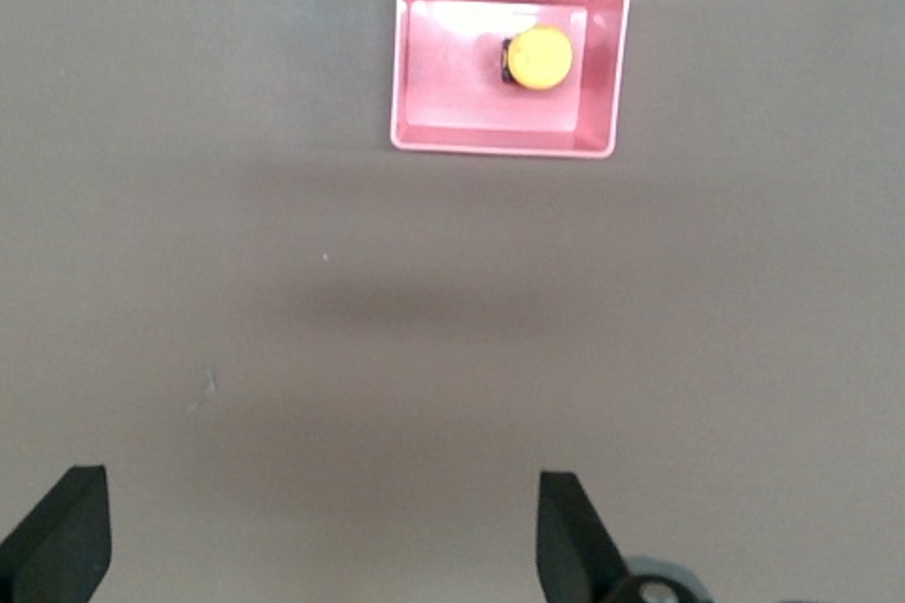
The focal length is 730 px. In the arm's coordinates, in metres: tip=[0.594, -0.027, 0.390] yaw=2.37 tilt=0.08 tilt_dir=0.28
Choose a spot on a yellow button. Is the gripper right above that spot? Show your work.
Yellow button: pixel (539, 51)
Where the gripper would land: (379, 207)
Error right in the image ~ 0.101 m
Error up in the image ~ 0.110 m
Image right, in the arm's axes = (cos(yaw), sin(yaw)) = (cos(2.37), sin(2.37)) = (-0.717, 0.697)
Image up, in the arm's axes = (-sin(yaw), cos(yaw)) = (-0.697, -0.717)
Move = error right * image right + error up * image up = 0.101 * (-0.717, 0.697) + 0.110 * (-0.697, -0.717) = (-0.149, -0.008) m
Target = tip + move = (0.594, -0.027) + (-0.149, -0.008) = (0.445, -0.035) m
Length of the move = sqrt((-0.149)**2 + (-0.008)**2) = 0.149 m
Lined up (within 0.02 m)? 0.149 >= 0.02, so no
